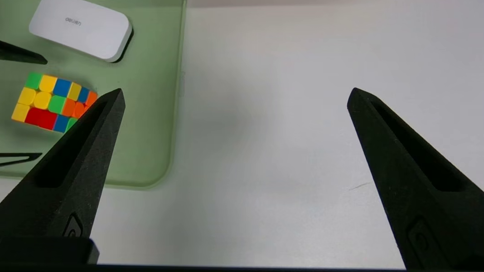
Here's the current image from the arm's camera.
Q1. teleop here, will the flat white case fit between the pads at 10 cm open?
A1. yes

Q2. Next, the distance between the flat white case located at (80, 26) and the multicoloured puzzle cube located at (53, 102). [cm]
A2. About 10.2 cm apart.

Q3. How far is the multicoloured puzzle cube from where the picture was taken in cm?
A3. It's 30.6 cm away.

